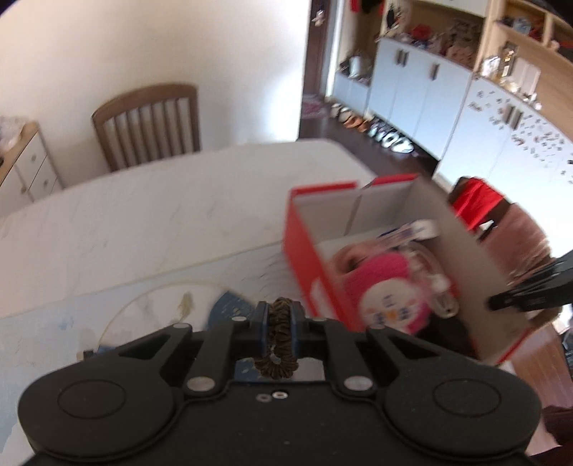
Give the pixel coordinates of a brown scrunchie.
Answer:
[278,342]

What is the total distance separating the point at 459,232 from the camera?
31.1 cm

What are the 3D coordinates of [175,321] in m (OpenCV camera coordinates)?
(-0.136, 0.099, 0.312)

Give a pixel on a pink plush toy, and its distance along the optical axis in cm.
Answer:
(383, 287), 25.2 cm

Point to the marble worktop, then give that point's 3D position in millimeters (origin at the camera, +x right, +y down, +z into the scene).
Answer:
(150, 222), at (-225, -37, 420)

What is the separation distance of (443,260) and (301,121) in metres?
2.465

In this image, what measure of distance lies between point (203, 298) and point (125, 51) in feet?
3.583

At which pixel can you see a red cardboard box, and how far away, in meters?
[462,251], 0.309 meters

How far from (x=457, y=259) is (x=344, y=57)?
10.179 feet

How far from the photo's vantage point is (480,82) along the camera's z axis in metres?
1.203

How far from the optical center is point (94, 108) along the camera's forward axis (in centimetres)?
84.7

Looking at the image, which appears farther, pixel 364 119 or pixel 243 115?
pixel 364 119

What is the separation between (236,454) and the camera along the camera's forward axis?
0.038 meters

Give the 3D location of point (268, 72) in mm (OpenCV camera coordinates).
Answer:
(-64, -827, 1098)

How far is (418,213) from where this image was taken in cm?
38.2

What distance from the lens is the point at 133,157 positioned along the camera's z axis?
3.400 feet

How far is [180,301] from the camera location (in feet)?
1.091

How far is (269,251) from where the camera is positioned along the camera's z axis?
397mm

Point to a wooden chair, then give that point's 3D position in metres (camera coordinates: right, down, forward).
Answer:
(147, 125), at (-0.591, -0.518, 0.983)

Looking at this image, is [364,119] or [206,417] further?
[364,119]

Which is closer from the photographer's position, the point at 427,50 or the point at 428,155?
the point at 427,50

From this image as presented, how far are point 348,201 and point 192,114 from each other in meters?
0.944
